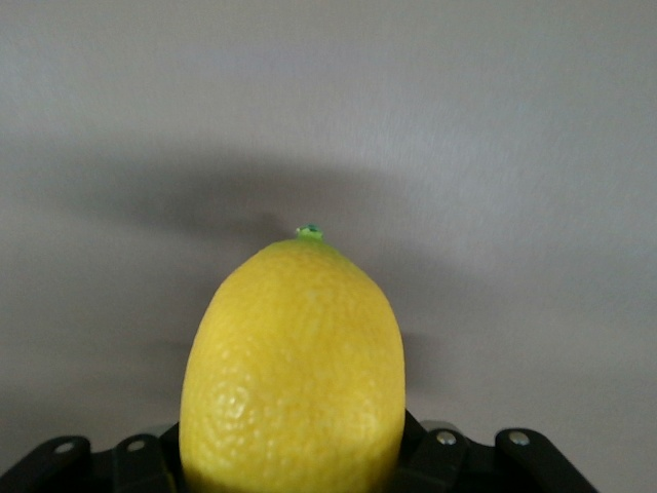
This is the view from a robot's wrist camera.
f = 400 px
Prompt: How far is the spot at <110, 456> from the lemon at <293, 359>?
Response: 5.6 cm.

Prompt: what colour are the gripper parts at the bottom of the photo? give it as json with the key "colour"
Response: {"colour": "black"}

Prompt: In this image, which is closer: the spot at <606, 296> or the spot at <371, 419>?
Response: The spot at <371, 419>.

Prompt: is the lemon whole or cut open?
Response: the lemon looks whole, with no cuts in view.

Prompt: Is the lemon at <293, 359> nearer than 20 cm to the camera or not? Answer yes or no.
Response: Yes.

Prompt: Can you tell how far the spot at <110, 456> is from the camera?
Response: 10.2 cm.

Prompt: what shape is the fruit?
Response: oval, like an egg

